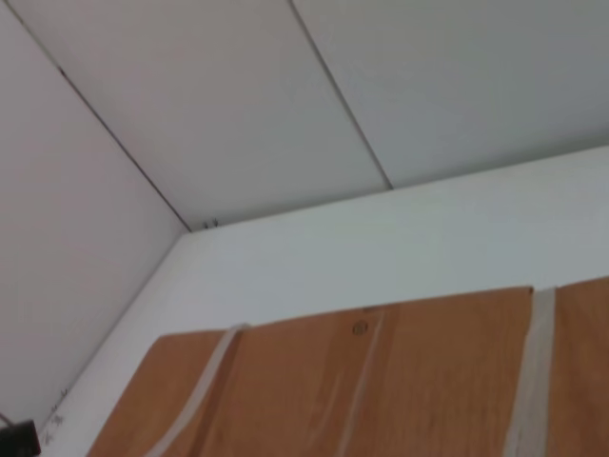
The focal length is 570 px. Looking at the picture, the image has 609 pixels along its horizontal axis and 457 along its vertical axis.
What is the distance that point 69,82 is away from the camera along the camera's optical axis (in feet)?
2.875

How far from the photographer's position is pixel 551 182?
589 millimetres

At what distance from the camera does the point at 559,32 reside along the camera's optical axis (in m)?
0.514

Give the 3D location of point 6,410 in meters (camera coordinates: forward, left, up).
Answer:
(0.776, 0.407, -0.242)

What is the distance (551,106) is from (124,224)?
664 mm

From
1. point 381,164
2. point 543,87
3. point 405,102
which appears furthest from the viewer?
point 381,164

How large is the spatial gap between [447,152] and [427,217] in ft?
0.256

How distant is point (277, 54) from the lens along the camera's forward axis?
0.664 m

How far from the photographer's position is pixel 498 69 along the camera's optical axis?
0.563 metres

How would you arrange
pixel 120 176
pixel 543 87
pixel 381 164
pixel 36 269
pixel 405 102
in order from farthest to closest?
pixel 120 176
pixel 36 269
pixel 381 164
pixel 405 102
pixel 543 87

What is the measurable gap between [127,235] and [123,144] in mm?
148

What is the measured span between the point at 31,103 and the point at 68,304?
29.5 cm

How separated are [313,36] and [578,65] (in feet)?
0.867

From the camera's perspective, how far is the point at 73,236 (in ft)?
2.855

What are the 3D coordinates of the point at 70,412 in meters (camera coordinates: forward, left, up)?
(0.788, 0.325, -0.248)

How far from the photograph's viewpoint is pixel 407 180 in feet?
2.363

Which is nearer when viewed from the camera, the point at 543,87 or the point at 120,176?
the point at 543,87

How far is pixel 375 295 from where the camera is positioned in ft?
1.986

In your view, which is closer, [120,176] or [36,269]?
[36,269]

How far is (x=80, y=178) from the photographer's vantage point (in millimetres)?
884

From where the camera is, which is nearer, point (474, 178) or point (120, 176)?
point (474, 178)

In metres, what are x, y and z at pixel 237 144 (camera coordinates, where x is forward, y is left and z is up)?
(0.811, 0.103, 0.120)

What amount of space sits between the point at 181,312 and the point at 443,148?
1.391 feet
